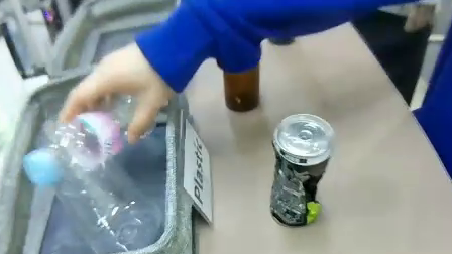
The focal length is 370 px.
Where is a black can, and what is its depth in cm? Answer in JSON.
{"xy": [303, 140], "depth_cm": 32.0}
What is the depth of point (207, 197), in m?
0.423
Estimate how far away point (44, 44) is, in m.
1.955
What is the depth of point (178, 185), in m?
0.343
